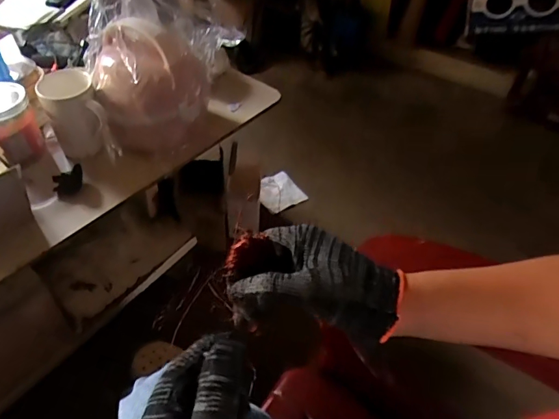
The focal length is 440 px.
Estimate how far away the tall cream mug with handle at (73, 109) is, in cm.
69.2
